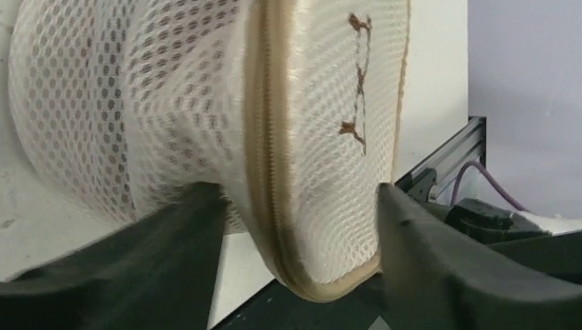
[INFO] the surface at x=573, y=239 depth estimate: 0.218 meters.
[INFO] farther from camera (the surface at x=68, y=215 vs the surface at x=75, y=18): The surface at x=68, y=215.
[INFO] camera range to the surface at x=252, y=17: 0.110 meters.
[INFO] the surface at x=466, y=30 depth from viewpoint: 0.627 meters.
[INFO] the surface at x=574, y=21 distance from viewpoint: 0.590 meters.
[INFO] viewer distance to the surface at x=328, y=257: 0.153 meters.
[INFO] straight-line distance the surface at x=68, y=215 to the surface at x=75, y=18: 0.109 meters.
